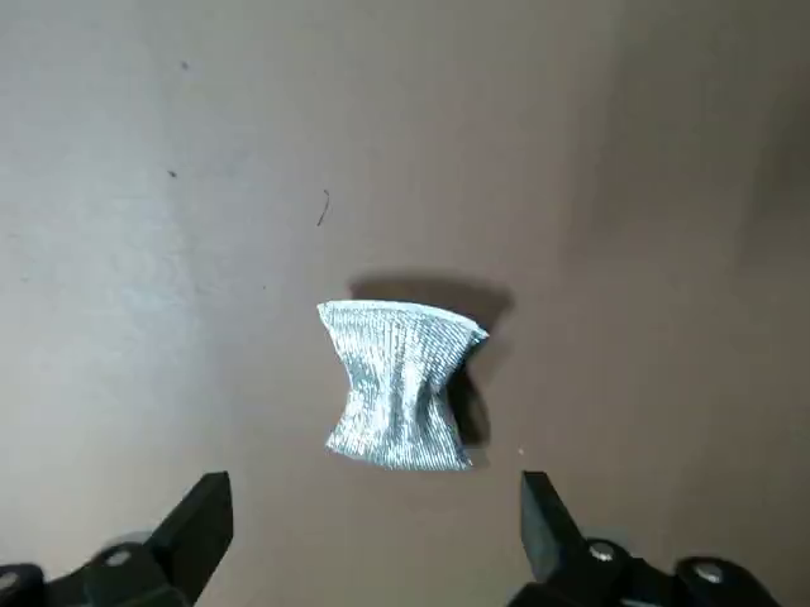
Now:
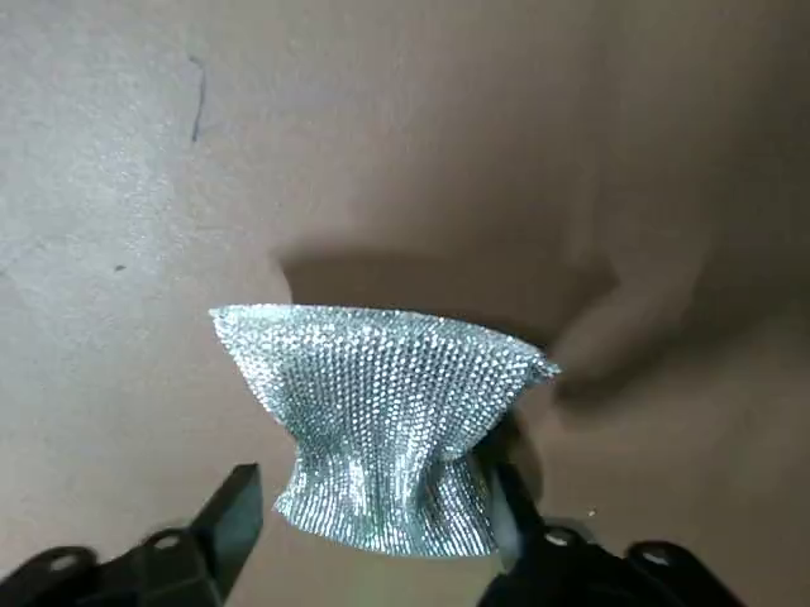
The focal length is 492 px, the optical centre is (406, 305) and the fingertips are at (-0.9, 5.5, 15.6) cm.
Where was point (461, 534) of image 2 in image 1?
[441, 445]
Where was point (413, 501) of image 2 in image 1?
[413, 417]
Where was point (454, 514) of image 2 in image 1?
[437, 429]
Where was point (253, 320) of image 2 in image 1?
[340, 308]
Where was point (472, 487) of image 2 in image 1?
[447, 416]
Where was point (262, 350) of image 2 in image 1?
[342, 324]
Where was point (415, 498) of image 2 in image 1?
[415, 415]
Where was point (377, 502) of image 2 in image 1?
[394, 418]
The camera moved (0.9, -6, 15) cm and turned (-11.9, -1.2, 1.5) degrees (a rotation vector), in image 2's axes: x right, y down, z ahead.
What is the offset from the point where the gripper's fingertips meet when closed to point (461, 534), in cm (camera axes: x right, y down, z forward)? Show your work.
In image 1: (441, 445)
Lens distortion: small
Without the rotation = (441, 445) rotated by (11.9, 1.2, -1.5) degrees = (452, 338)
Disparity in y = 338 - 534 = -196 px
Pixels from centre = 338 - 305 = 33 px
Depth = (focal length * move down - pixels from centre * move ahead) / disparity = (492 * (-6) - 33 * 15) / (-196) = (-2952 - 495) / (-196) = -3447 / (-196) = 17.6 cm
Right of the camera = (x - centre x) * depth / focal length = (461 - 406) * 17.6 / 492 = 2.0 cm
Down from the camera = (y - centre y) * depth / focal length = (534 - 305) * 17.6 / 492 = 8.2 cm
Offset = (right, down, depth) - fingertips = (2.0, 8.2, 17.6) - (-0.9, 5.5, 15.6) = (2.9, 2.7, 2.0) cm
Would the fingertips close on that exact spot? no
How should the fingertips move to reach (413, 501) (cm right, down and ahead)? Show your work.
In image 1: (413, 417)
Lens distortion: small
Without the rotation = (413, 417) rotated by (11.9, 1.2, -1.5) degrees = (425, 313)
Disparity in y = 313 - 501 = -188 px
Pixels from centre = 313 - 305 = 8 px
Depth = (focal length * move down - pixels from centre * move ahead) / disparity = (492 * (-6) - 8 * 15) / (-188) = (-2952 - 120) / (-188) = -3072 / (-188) = 16.3 cm
Right of the camera = (x - centre x) * depth / focal length = (413 - 406) * 16.3 / 492 = 0.2 cm
Down from the camera = (y - centre y) * depth / focal length = (501 - 305) * 16.3 / 492 = 6.5 cm
Offset = (right, down, depth) - fingertips = (0.2, 6.5, 16.3) - (-0.9, 5.5, 15.6) = (1.1, 1.0, 0.7) cm
Would the fingertips close on that exact spot? maybe
